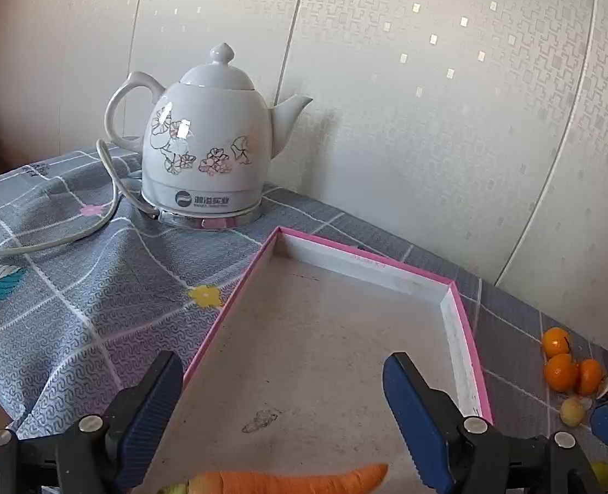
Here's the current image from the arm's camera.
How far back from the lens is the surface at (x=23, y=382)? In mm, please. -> 139 mm.
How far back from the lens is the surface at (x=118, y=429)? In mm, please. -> 63 mm.
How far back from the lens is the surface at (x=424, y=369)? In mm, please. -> 247 mm.
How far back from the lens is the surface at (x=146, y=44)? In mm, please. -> 546 mm.
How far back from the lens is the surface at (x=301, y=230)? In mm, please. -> 401 mm.
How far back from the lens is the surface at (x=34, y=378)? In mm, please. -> 146 mm.
